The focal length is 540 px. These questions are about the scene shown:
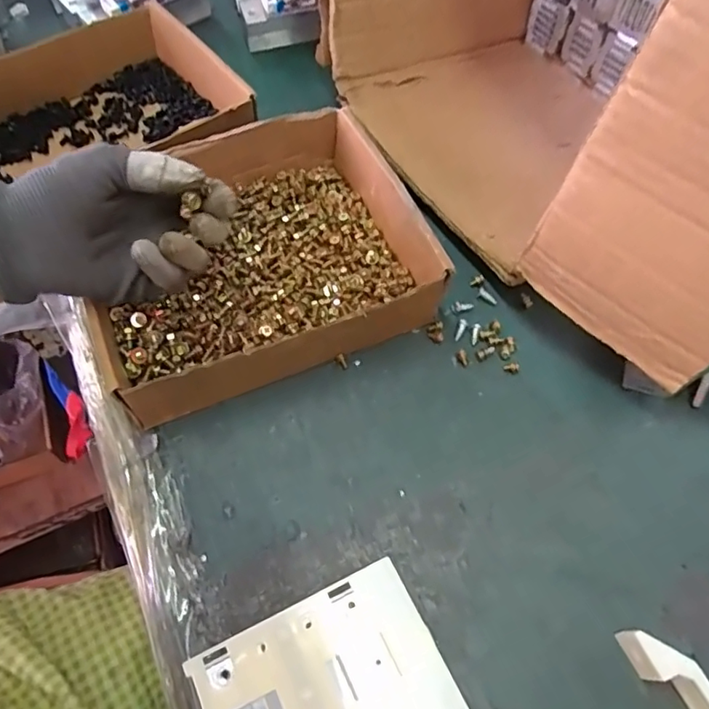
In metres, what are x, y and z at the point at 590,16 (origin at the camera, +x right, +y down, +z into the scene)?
(0.193, -0.281, 0.477)

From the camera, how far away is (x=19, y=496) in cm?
72.1

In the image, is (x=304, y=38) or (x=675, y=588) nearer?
(x=675, y=588)

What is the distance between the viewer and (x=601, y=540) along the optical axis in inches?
12.32

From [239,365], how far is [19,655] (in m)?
0.26

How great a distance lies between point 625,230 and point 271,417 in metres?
0.22

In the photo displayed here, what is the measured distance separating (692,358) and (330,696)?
0.25 m

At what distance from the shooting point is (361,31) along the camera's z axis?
0.46 metres

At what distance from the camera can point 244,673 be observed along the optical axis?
247 mm

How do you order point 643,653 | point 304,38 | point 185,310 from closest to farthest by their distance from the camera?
1. point 643,653
2. point 185,310
3. point 304,38

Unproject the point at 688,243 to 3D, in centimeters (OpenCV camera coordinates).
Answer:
(15.7, -5.3, 27.5)

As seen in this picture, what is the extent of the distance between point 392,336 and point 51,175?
8.74 inches

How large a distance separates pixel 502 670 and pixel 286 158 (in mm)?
373

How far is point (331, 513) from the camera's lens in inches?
12.29

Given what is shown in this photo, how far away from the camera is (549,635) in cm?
28.6

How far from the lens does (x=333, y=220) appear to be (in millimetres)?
412

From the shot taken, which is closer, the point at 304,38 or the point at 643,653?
the point at 643,653

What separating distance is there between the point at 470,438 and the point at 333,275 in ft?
0.48

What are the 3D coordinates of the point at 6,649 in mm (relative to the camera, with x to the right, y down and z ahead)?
(-242, 205, 350)

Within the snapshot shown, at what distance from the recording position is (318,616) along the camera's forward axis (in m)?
0.26

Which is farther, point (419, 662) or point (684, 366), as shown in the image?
point (684, 366)

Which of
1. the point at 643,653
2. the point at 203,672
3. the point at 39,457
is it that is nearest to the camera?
the point at 203,672

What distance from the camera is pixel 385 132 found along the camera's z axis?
17.71 inches
